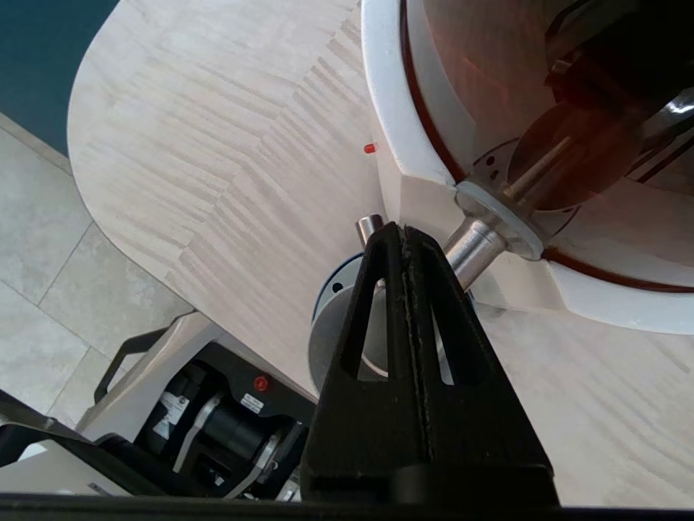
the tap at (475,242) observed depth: 140 mm.
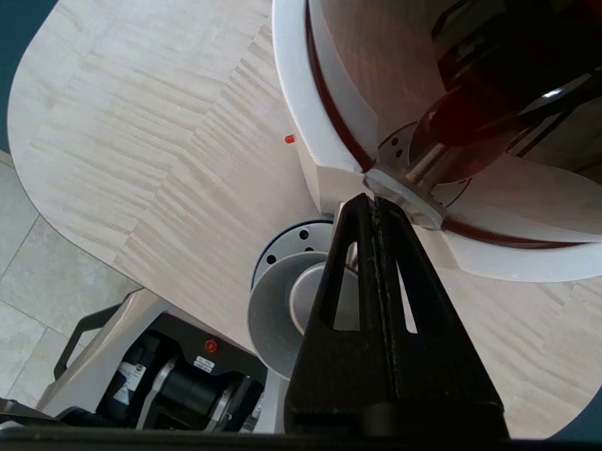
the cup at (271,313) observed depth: 234 mm.
